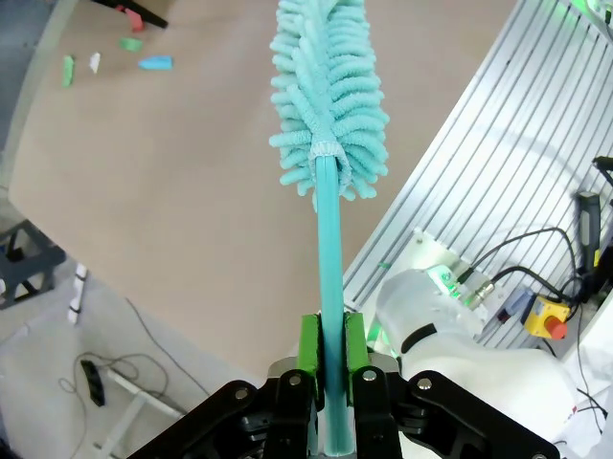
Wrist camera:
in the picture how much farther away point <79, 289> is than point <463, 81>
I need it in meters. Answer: roughly 1.129 meters
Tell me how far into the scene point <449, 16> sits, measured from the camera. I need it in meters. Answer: roughly 0.370 meters
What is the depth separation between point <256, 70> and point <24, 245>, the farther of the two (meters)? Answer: roughly 1.027 meters
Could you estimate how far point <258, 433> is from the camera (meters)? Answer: roughly 0.098 meters
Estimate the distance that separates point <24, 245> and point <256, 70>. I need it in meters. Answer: roughly 1.827 meters
